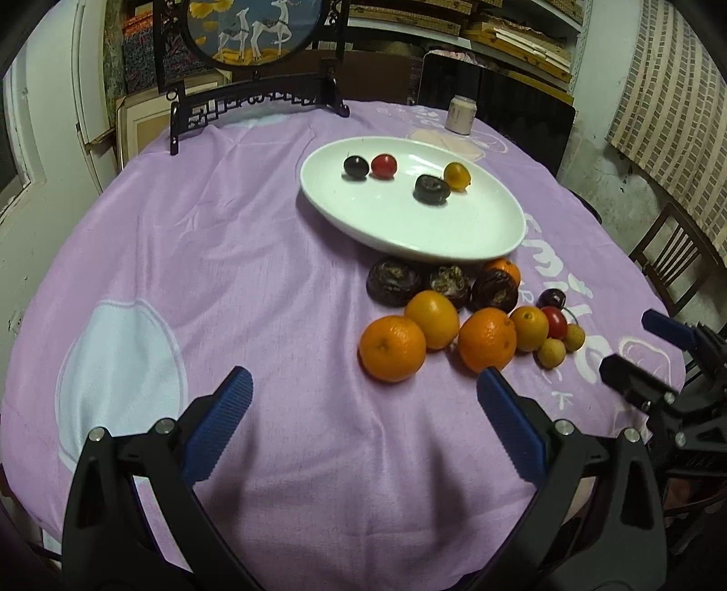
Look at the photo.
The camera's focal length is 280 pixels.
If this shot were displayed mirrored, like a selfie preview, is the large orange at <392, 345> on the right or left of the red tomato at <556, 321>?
Right
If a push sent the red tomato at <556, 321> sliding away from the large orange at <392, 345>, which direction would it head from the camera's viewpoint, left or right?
Right
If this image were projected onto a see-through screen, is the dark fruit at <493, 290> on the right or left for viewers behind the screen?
Left
